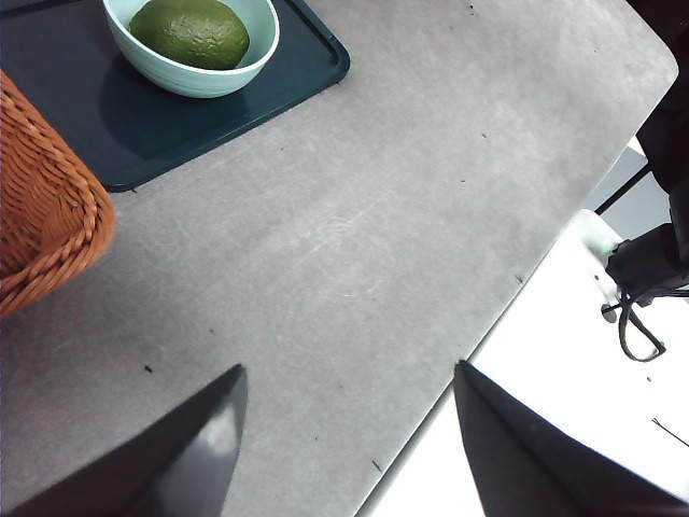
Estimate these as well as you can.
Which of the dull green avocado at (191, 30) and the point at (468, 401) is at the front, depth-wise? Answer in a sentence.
It looks like the point at (468, 401) is nearer.
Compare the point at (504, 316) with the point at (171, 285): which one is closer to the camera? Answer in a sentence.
The point at (171, 285) is in front.
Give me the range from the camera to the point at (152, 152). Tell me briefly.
13.7 inches from the camera.
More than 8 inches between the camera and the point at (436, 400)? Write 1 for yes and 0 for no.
1
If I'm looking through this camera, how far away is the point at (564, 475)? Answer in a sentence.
The camera is 2.9 inches from the point at (564, 475).
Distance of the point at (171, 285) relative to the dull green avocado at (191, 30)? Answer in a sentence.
The distance is about 7.0 inches.
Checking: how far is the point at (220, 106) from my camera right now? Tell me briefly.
15.3 inches, roughly.
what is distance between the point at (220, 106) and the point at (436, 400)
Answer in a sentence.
It comes to 11.2 inches.
